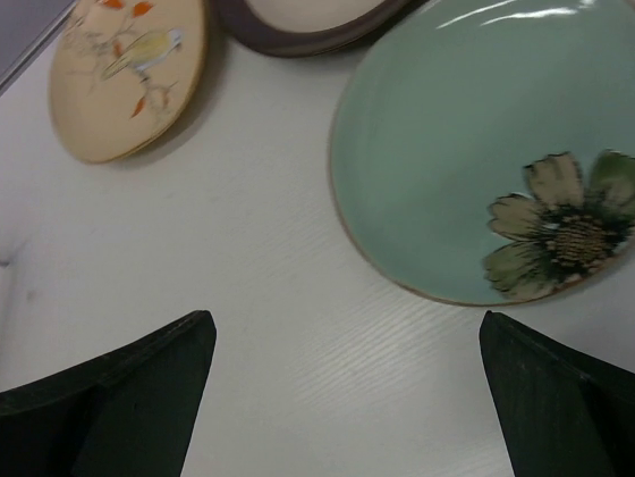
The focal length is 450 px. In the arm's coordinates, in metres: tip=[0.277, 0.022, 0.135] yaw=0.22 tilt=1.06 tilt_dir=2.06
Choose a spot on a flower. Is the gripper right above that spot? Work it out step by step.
Flower: pixel (566, 232)
Going straight down, the gripper lands at: (442, 322)
Gap right in the picture ≈ 0.071 m
Gap up in the picture ≈ 0.048 m
Picture right, in the arm's axes = (cos(yaw), sin(yaw)) = (cos(0.22), sin(0.22)) = (0.976, 0.218)
Picture up, in the arm's axes = (-sin(yaw), cos(yaw)) = (-0.218, 0.976)
Move = gap right × picture right + gap up × picture up = 0.071 × (0.976, 0.218) + 0.048 × (-0.218, 0.976) = (0.059, 0.062) m
Goal = tip + move = (0.277, 0.022) + (0.059, 0.062) = (0.336, 0.084) m
Distance to move = √(0.059² + 0.062²) = 0.086 m
Lined up (within 0.02 m)? 0.086 ≥ 0.02, so no
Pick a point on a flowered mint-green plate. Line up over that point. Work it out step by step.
Flowered mint-green plate: pixel (508, 130)
Going straight down, the gripper lands at: (442, 322)
Gap right in the picture ≈ 0.045 m
Gap up in the picture ≈ 0.111 m
Picture right, in the arm's axes = (cos(yaw), sin(yaw)) = (cos(0.22), sin(0.22)) = (0.976, 0.218)
Picture up, in the arm's axes = (-sin(yaw), cos(yaw)) = (-0.218, 0.976)
Move = gap right × picture right + gap up × picture up = 0.045 × (0.976, 0.218) + 0.111 × (-0.218, 0.976) = (0.020, 0.118) m
Goal = tip + move = (0.277, 0.022) + (0.020, 0.118) = (0.297, 0.140) m
Distance to move = √(0.020² + 0.118²) = 0.120 m
Already lined up (within 0.02 m)? 0.120 ≥ 0.02, so no
